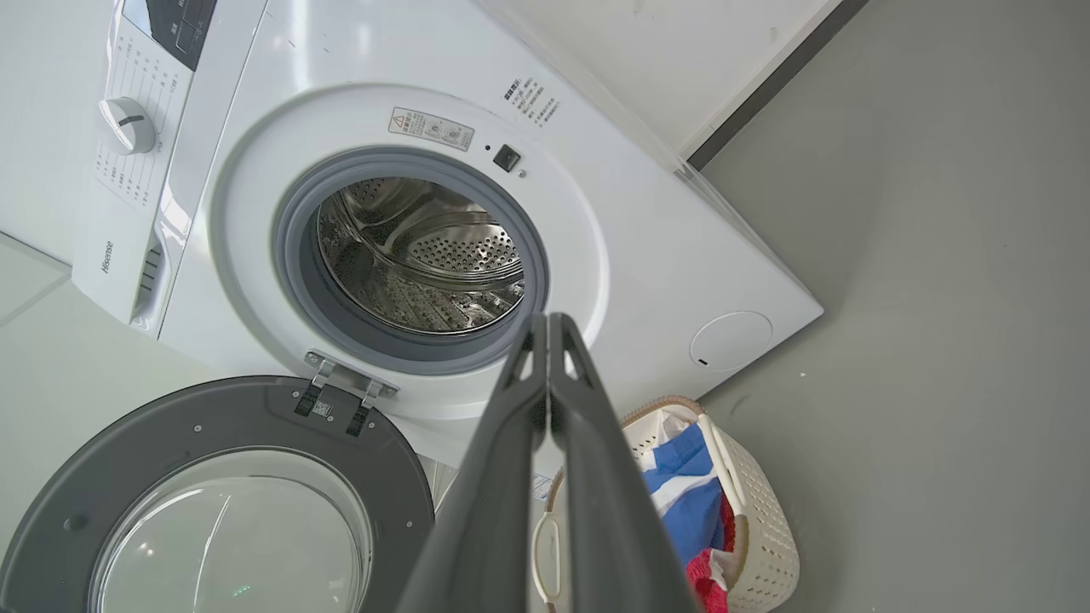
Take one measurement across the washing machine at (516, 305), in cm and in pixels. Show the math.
Real size ≈ 96.1 cm
Endpoints: (100, 305), (817, 305)
Size in pixels = 817 - 100 = 717 px
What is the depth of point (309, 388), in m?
0.589
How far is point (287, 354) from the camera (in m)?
0.612
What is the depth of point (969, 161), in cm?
52.0
